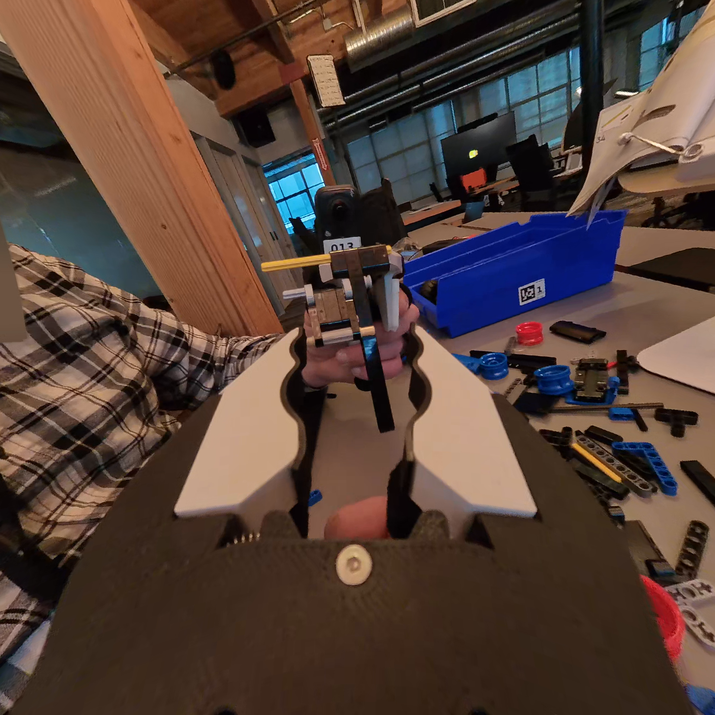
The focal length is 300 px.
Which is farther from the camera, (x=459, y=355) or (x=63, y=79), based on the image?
(x=63, y=79)

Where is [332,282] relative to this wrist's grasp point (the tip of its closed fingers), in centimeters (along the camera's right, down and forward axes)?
(-2.0, -4.3, 8.0)

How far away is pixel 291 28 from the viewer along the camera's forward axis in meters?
3.919

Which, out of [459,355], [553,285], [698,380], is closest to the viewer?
[698,380]

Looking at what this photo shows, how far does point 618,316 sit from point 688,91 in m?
0.227

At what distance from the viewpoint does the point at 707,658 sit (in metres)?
0.133

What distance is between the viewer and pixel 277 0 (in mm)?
3450

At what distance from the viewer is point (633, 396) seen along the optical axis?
268 mm

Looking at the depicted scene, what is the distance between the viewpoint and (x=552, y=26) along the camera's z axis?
482.4 centimetres

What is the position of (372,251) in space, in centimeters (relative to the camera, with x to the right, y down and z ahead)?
(0.8, -5.8, 16.5)

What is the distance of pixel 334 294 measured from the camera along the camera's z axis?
158mm

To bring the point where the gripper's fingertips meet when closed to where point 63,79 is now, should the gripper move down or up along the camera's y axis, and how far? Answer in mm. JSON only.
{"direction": "up", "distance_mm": 492}

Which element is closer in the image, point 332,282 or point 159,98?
point 332,282

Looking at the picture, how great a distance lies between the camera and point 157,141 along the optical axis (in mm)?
590

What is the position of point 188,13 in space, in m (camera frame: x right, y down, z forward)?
(-1.845, -3.745, 3.270)

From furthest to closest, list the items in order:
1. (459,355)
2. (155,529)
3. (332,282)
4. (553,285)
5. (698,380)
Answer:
(553,285)
(459,355)
(698,380)
(332,282)
(155,529)

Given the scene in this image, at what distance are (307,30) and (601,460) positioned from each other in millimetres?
5821

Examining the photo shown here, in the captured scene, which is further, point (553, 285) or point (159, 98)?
point (159, 98)

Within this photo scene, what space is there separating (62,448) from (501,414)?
329mm

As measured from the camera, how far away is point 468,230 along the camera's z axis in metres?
1.163

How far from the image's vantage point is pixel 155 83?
630 mm

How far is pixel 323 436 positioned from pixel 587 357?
12.13 inches

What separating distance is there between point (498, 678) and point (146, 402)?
1.255ft

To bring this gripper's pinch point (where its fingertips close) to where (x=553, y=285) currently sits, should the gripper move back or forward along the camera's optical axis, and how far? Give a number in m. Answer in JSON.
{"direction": "forward", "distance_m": 0.304}

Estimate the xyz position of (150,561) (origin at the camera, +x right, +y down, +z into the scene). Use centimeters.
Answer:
(-3.7, 3.6, 5.3)

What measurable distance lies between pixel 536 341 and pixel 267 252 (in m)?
5.106

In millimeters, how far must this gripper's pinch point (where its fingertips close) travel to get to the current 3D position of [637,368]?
301
